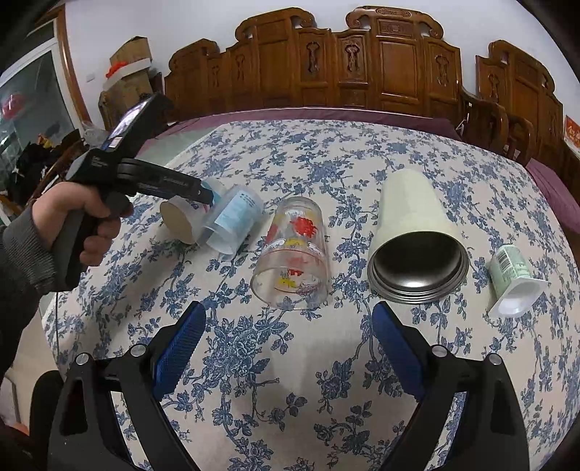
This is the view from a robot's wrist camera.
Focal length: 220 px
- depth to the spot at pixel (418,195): 174 millimeters
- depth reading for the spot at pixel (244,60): 1045 millimeters
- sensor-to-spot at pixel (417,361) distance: 66 millimeters
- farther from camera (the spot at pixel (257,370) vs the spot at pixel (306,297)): the spot at pixel (306,297)
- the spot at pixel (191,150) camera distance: 546 millimeters
